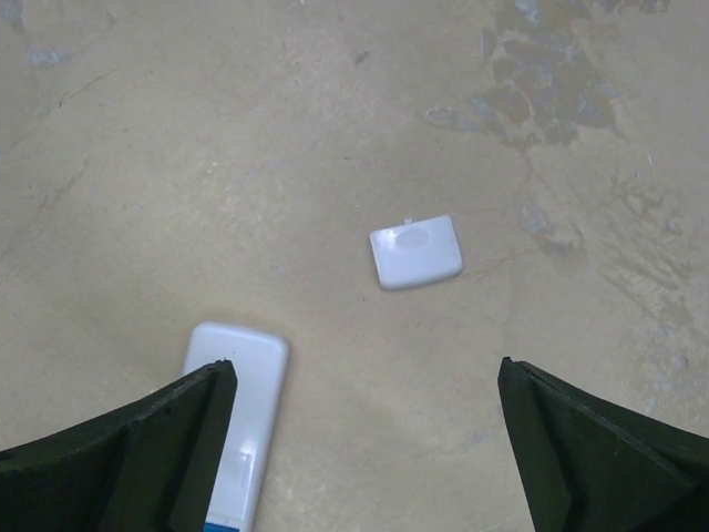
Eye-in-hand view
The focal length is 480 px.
What's the range from the camera to the surface at (142, 456)?
around 3.4 inches
What's the range from the camera to the surface at (244, 296)?
around 11.1 inches
What's the range from the camera to the surface at (230, 100)?
around 11.5 inches
What's the range from the camera to the surface at (513, 341)?
around 10.9 inches
What's the range from the camera to the surface at (54, 100)?
around 11.6 inches
What's the range from the camera to the surface at (650, 83)?
around 11.3 inches
